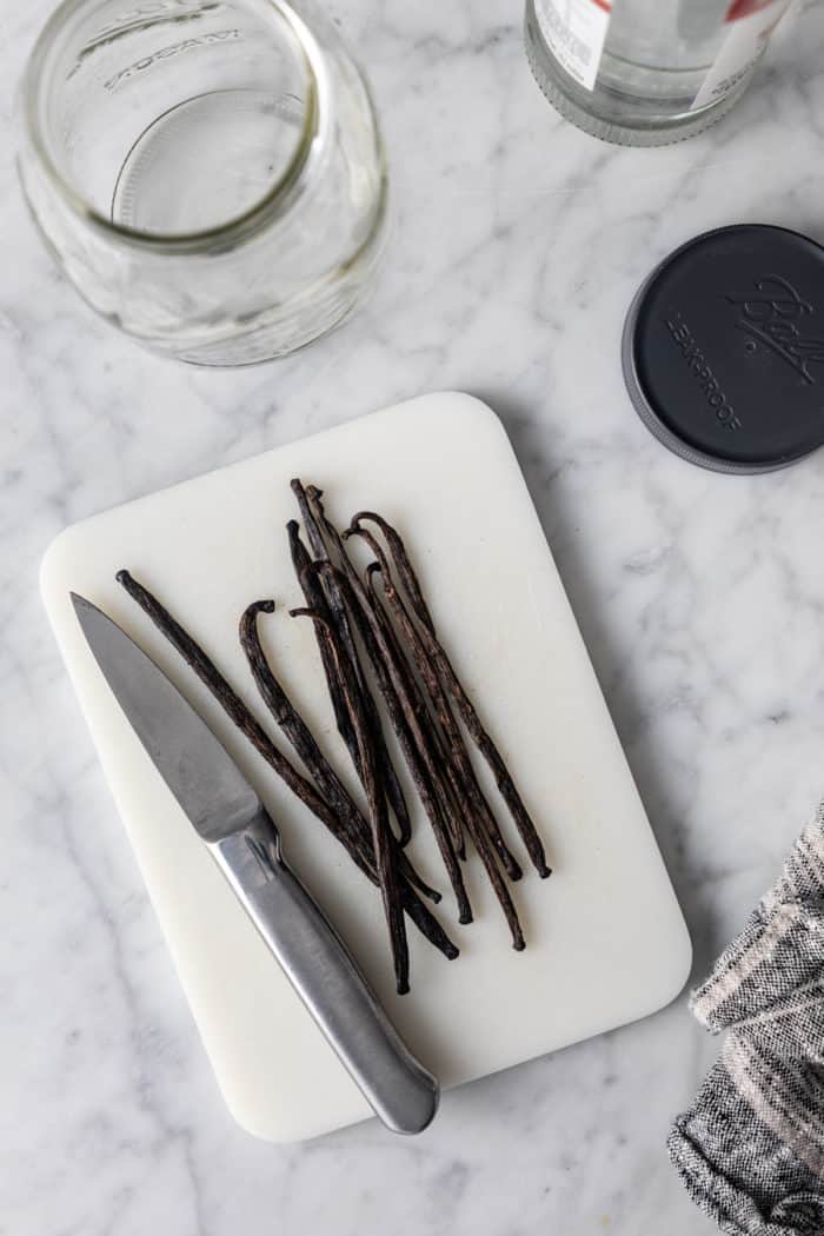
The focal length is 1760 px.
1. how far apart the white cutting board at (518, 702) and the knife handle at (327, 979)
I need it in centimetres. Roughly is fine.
~11cm
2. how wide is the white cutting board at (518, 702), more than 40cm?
Nope
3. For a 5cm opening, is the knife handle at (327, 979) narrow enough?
Yep
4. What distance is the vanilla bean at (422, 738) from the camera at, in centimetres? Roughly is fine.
Looks like 58cm.
